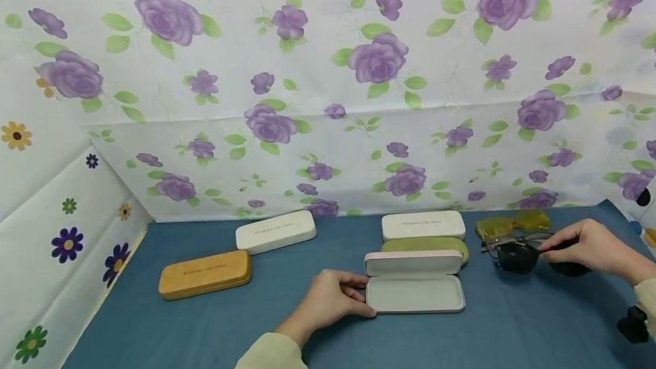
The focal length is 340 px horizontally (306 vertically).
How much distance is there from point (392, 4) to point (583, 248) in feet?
1.56

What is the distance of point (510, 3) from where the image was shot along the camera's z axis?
0.43m

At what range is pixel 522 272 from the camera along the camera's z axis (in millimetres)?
542

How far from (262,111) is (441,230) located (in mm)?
412

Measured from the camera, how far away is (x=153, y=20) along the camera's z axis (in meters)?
0.47

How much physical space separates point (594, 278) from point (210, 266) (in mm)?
691

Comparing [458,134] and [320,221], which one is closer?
[458,134]

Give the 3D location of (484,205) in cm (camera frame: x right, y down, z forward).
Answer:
(33.6, 5.0, 71.6)

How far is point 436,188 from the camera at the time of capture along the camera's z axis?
2.217 feet

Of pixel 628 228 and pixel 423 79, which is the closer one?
pixel 423 79

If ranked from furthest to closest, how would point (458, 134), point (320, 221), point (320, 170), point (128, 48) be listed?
point (320, 221) > point (320, 170) > point (458, 134) > point (128, 48)

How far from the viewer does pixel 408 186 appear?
66.9 centimetres

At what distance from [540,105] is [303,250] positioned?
0.52 meters

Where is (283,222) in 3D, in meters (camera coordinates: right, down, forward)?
(-0.093, 0.087, 0.729)

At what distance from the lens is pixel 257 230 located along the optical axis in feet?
2.37

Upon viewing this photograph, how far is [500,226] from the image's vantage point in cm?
66.0

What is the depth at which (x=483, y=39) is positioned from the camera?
470 mm

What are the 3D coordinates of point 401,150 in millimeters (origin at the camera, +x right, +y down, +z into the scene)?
(133, -67, 608)

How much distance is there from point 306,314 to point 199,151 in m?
0.36

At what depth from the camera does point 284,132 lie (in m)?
0.59

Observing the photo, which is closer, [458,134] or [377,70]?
[377,70]

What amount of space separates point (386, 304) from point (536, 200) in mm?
408

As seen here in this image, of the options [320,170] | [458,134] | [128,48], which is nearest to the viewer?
[128,48]
